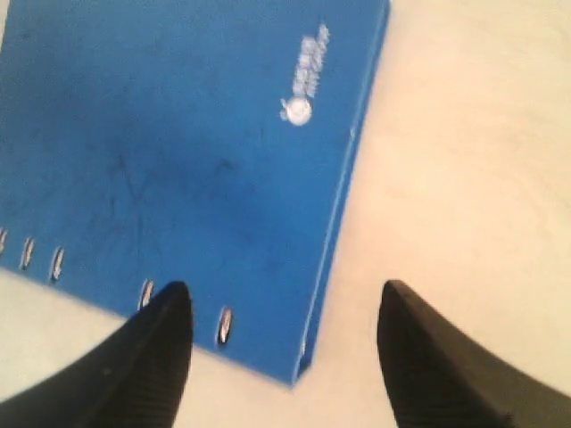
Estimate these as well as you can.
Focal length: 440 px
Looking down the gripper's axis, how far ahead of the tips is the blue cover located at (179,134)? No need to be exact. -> 8 cm
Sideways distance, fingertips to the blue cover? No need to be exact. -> left by 4 cm
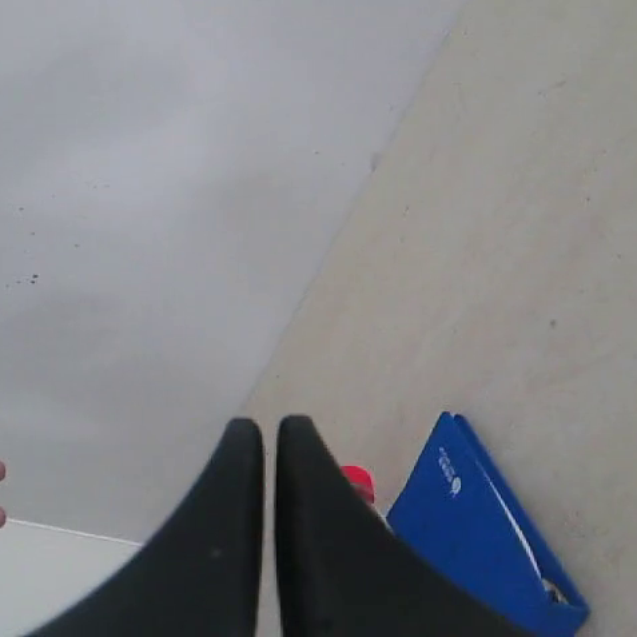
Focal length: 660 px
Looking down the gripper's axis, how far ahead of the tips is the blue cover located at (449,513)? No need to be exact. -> 22 cm
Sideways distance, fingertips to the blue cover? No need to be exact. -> right by 11 cm
